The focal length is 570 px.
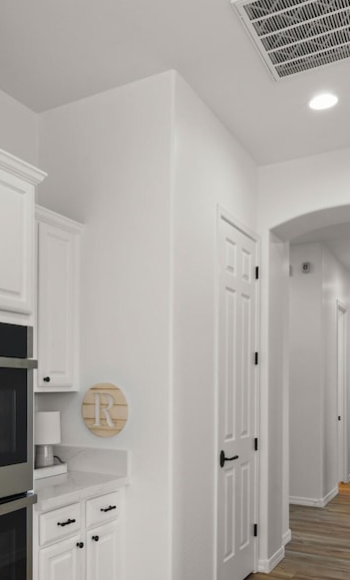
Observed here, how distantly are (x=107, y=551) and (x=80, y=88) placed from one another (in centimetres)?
242

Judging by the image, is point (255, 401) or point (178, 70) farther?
point (255, 401)

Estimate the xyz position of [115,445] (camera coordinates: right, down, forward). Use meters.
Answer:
(-0.31, 0.81, 2.87)

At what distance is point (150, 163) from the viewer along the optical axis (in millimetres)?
3008

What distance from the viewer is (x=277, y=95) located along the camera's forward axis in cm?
334

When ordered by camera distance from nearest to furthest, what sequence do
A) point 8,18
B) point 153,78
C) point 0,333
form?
point 0,333 < point 8,18 < point 153,78

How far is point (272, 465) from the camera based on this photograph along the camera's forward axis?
163 inches

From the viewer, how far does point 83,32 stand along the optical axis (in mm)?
2741

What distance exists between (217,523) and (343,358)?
16.2 ft

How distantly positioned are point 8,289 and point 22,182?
45cm

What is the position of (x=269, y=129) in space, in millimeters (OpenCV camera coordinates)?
(578, -968, 3750)

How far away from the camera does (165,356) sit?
2.79 m

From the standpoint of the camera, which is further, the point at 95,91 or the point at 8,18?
the point at 95,91

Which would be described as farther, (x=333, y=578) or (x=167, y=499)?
(x=333, y=578)

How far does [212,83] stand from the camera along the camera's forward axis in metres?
3.19

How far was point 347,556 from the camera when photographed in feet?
14.1

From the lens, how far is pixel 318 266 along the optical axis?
258 inches

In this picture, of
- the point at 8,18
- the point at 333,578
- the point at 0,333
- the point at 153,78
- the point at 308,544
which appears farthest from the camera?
the point at 308,544

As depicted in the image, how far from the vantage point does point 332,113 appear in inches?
140

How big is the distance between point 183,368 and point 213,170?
1244 mm

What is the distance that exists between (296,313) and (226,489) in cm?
353

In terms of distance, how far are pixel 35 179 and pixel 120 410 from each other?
1.20 meters

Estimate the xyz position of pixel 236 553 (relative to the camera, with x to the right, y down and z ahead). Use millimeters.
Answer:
(409, 1717, 3518)
